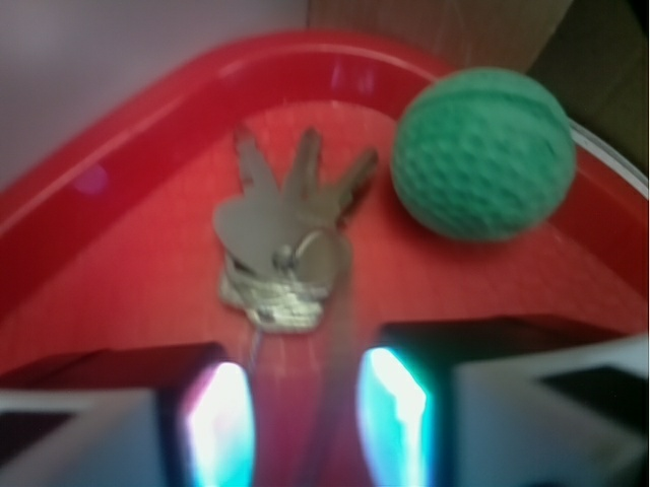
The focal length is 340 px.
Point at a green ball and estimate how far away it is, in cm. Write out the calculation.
Position in the image: (483, 164)
Endpoints: (393, 154), (575, 154)
Apparent size = 575 - 393 = 182 px
Physical size ≈ 3.7 cm
Depth = focal length · physical size / apparent size = 340 · 3.7 / 182 = 6.9 cm
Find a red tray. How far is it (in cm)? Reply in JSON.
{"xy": [112, 253], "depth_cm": 8.5}
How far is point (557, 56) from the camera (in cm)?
11.6
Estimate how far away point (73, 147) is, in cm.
8.1
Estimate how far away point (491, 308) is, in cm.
8.7
